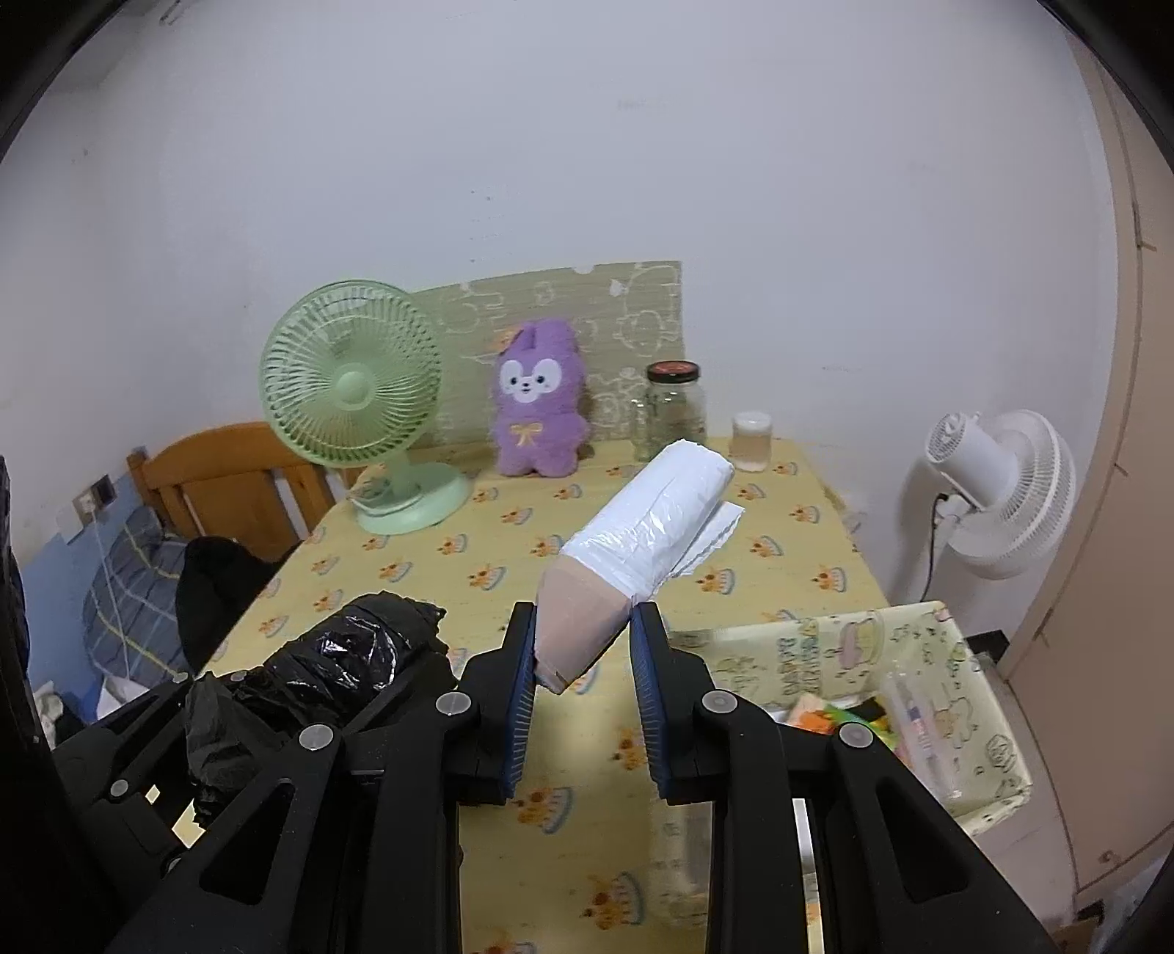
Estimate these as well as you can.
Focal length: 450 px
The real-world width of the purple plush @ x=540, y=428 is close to 0.118 m.
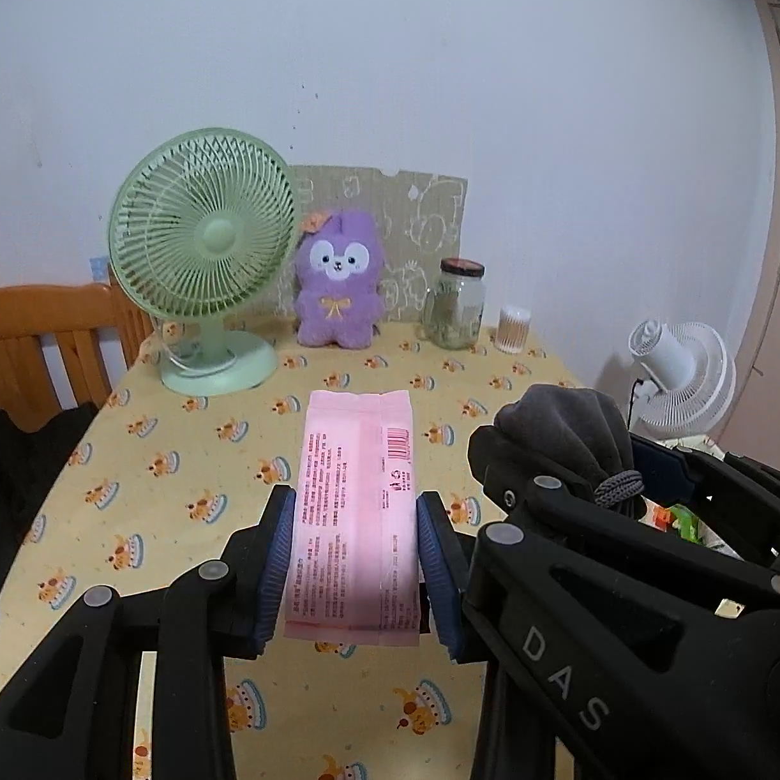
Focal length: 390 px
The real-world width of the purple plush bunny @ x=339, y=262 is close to 0.124 m.
